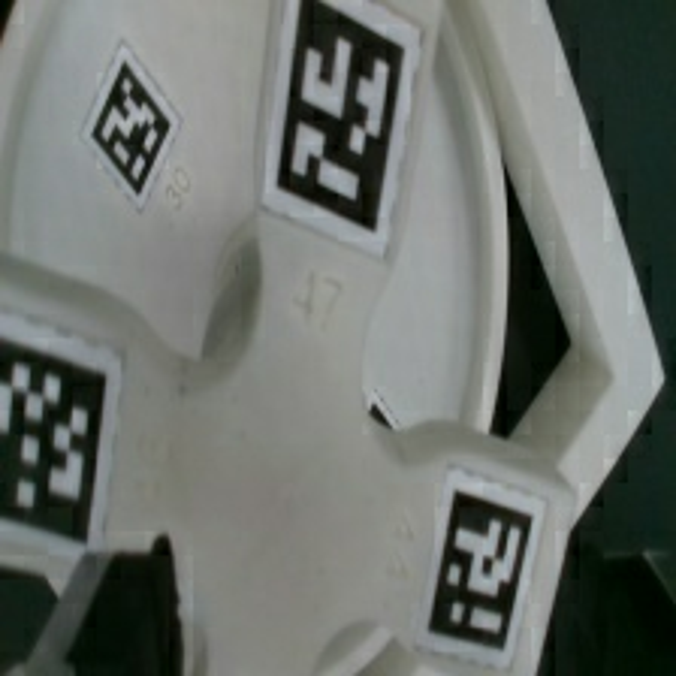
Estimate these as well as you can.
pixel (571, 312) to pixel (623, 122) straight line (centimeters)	5.7
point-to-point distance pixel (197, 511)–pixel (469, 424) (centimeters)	15.0
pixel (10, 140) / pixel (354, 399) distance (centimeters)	14.4
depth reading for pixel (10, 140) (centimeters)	16.5
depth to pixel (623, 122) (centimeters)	22.1
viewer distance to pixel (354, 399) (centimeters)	9.5
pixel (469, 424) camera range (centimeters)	21.6
